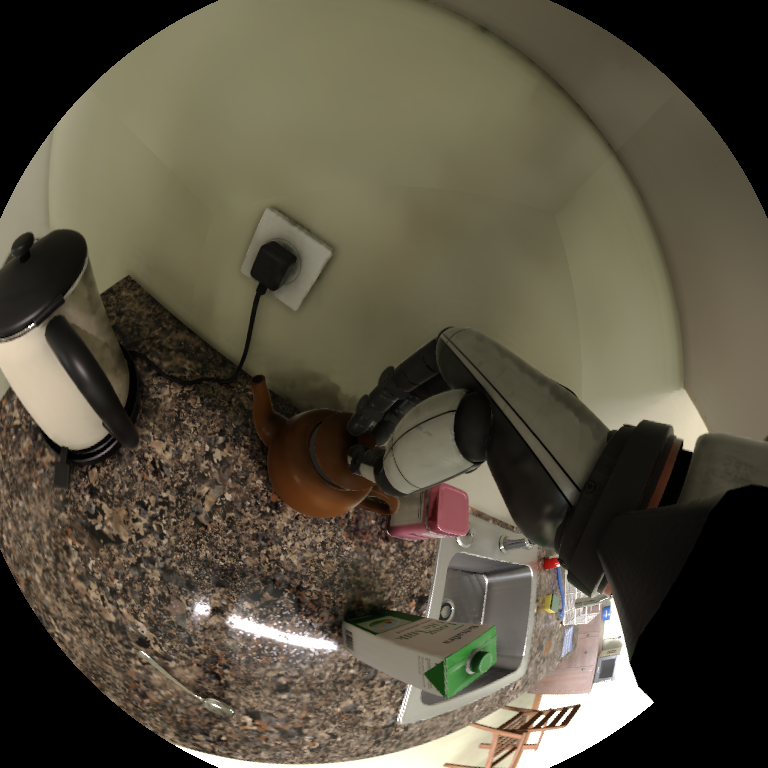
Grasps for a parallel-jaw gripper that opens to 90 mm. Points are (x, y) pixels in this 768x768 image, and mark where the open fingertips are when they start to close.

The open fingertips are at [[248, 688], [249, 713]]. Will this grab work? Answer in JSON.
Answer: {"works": false, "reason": "misses"}

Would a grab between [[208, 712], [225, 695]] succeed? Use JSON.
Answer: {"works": true}

